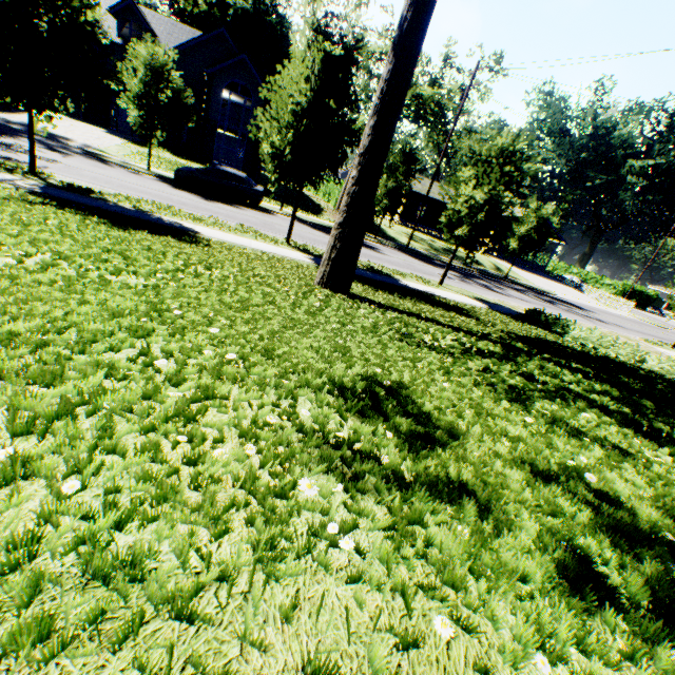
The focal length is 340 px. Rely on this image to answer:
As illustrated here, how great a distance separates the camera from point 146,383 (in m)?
2.10

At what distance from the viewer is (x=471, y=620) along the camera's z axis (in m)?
1.31

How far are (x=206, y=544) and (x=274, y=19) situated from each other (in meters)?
81.7

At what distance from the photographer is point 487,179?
39.7 feet

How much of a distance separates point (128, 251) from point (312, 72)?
8.45 meters

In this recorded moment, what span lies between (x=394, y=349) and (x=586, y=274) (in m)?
69.6

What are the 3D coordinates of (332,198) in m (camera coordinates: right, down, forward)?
(-0.49, -14.40, 35.03)

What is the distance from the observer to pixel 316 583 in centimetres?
130

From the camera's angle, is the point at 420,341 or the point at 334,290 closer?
the point at 420,341

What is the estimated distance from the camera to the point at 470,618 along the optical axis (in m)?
1.33

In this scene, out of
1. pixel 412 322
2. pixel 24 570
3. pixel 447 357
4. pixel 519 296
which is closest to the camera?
pixel 24 570

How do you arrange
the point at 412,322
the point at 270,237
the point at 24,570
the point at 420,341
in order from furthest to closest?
the point at 270,237
the point at 412,322
the point at 420,341
the point at 24,570

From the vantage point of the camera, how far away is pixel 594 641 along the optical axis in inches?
52.3

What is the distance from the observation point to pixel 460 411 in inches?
115

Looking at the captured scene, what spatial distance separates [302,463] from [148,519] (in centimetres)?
74

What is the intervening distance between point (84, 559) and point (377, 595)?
40.9 inches

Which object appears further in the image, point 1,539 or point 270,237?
point 270,237

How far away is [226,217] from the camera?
14648 mm

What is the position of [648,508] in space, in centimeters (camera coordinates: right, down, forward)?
(207, 114, 225)

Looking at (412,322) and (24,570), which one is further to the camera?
(412,322)

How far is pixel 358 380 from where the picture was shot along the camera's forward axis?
298 cm

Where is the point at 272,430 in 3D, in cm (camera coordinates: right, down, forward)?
(-39, 56, 204)

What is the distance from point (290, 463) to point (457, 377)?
2788 mm
